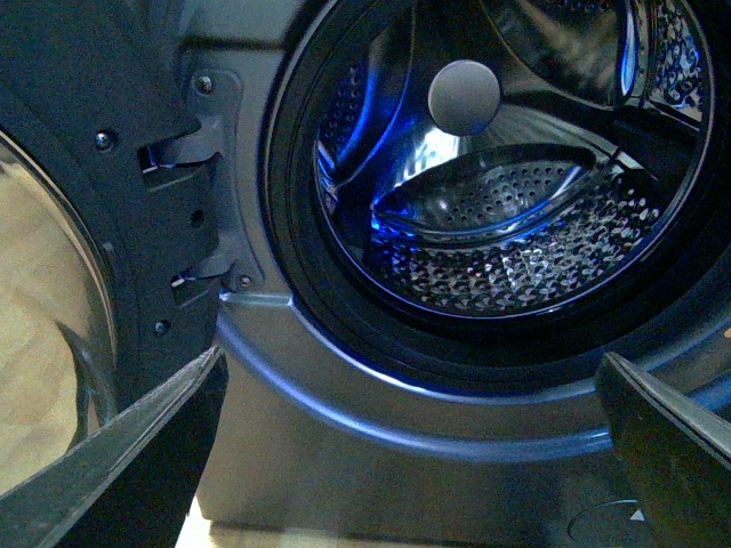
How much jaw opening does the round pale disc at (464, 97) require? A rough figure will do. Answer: Roughly 11 centimetres
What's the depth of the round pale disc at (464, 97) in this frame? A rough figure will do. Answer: Roughly 71 centimetres
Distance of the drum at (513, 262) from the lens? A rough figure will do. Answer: Roughly 60 centimetres
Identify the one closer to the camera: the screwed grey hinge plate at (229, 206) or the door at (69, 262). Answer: The door
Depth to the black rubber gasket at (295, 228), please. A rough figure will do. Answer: Roughly 35 centimetres
